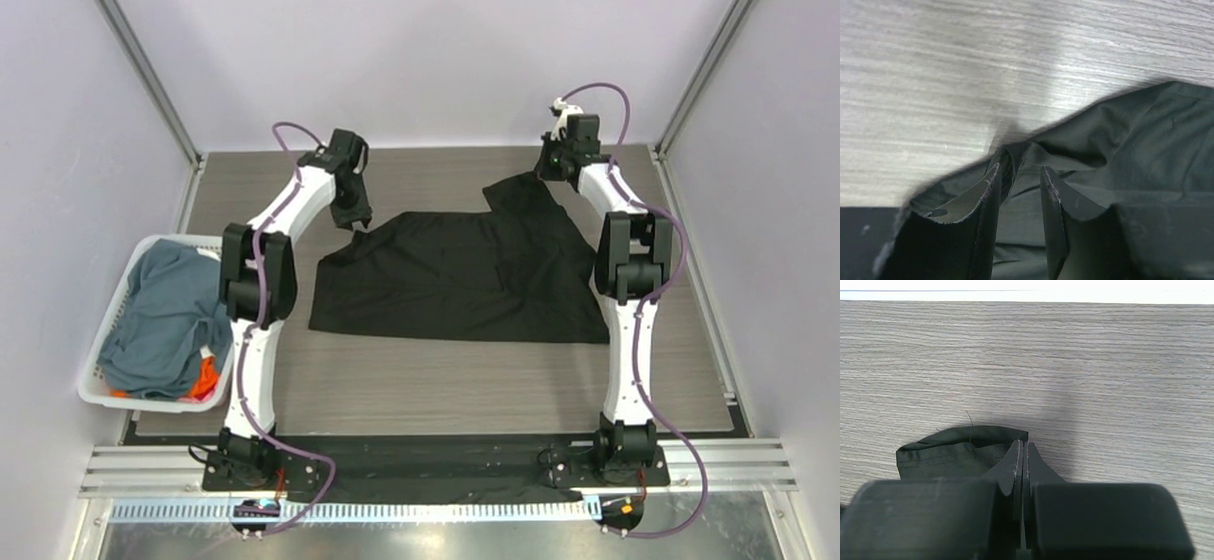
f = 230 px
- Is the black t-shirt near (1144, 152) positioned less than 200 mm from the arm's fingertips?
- yes
